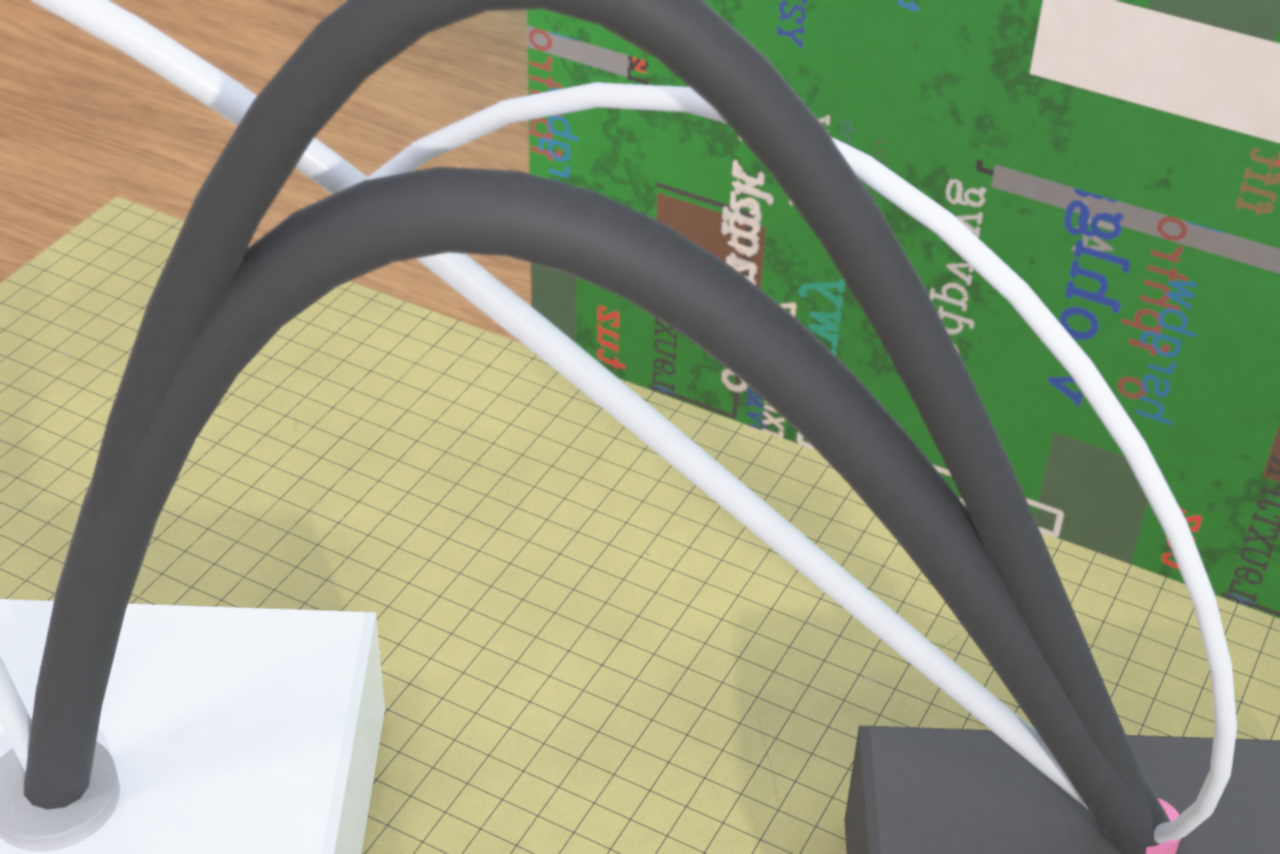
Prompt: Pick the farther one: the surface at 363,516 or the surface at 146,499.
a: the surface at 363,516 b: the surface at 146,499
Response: a

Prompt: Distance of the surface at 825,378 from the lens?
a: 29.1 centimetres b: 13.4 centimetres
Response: a

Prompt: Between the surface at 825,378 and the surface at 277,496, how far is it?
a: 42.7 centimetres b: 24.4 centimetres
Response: b

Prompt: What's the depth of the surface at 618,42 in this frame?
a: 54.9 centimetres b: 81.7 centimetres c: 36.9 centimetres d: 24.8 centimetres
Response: b

